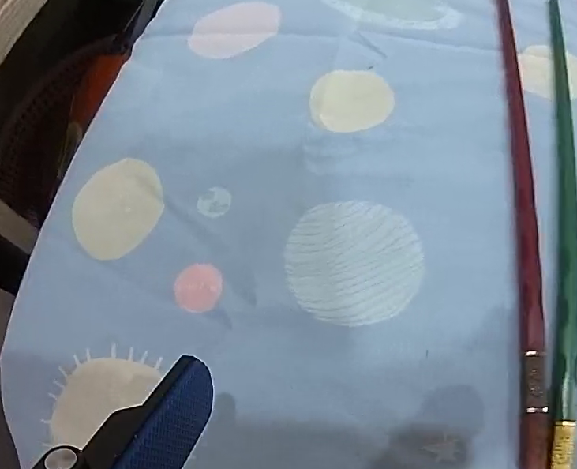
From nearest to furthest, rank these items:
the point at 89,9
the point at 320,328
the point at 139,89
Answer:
the point at 320,328
the point at 139,89
the point at 89,9

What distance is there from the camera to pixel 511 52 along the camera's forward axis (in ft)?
0.62

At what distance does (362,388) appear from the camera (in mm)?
150

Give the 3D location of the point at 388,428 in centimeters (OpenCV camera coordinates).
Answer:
(2.9, 6.1, 14.2)

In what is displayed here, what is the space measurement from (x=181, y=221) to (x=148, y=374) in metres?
0.06

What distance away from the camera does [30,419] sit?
0.17 m

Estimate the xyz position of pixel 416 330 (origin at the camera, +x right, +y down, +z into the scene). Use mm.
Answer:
(41, 32, 153)

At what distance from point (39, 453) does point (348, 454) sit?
0.13 meters

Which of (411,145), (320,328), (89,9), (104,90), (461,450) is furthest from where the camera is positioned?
(89,9)

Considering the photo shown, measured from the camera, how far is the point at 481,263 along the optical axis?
157 mm

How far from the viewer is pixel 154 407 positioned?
0.09m

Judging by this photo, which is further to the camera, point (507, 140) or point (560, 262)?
point (507, 140)

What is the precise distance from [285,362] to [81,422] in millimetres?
87

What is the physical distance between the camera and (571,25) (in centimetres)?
19.2

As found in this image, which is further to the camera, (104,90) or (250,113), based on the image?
(104,90)

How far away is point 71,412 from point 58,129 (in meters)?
0.46

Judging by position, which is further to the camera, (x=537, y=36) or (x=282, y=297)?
(x=537, y=36)

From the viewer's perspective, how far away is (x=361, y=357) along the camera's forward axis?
154 mm

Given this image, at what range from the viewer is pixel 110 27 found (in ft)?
1.93

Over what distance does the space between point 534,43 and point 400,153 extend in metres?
0.09

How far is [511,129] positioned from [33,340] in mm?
219

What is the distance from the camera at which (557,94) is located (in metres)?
0.18

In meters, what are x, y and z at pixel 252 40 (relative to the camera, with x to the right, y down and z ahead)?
(-0.021, -0.095, 0.229)
